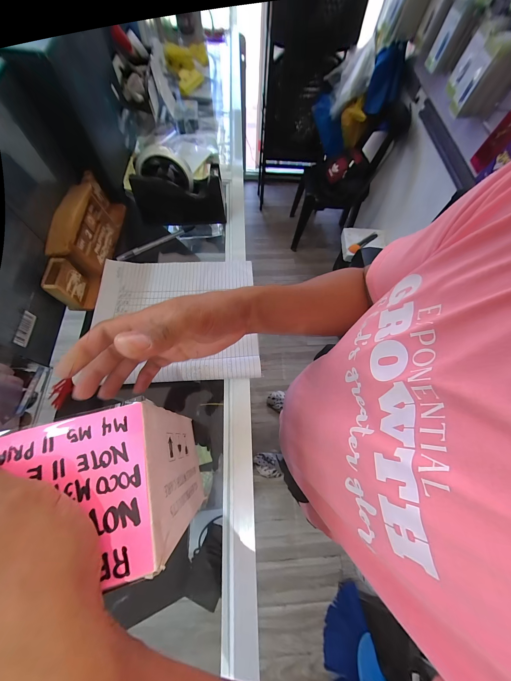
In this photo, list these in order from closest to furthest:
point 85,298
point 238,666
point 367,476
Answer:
point 367,476
point 238,666
point 85,298

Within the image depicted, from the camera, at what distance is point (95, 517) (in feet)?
0.450

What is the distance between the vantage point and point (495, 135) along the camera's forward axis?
0.779 metres

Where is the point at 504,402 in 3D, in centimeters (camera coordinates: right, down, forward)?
(13.5, 3.4, 12.7)

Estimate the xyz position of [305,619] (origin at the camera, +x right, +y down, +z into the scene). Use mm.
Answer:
(215, 1200, 1010)

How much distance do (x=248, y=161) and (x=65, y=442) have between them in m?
2.049

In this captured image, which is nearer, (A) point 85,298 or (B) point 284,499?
(A) point 85,298

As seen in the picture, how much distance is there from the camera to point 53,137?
1.113ft

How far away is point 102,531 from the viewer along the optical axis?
0.135 meters

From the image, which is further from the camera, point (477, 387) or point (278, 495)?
point (278, 495)

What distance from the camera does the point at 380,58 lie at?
1271 mm

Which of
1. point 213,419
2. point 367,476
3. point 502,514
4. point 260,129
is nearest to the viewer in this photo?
point 502,514

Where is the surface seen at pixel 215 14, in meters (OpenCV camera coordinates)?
(-0.112, -0.917, 0.660)

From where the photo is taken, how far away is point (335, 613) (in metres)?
1.012

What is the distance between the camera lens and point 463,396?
144 millimetres

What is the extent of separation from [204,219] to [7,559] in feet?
1.540

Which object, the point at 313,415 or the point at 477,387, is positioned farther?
the point at 313,415

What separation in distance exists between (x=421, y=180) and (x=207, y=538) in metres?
1.718

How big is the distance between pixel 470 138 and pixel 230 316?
156.1 cm

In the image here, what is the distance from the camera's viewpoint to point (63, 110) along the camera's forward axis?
0.316 meters

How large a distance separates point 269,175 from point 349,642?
2663 mm

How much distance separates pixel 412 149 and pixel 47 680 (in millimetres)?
1791

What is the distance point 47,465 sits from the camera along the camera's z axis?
14.5cm
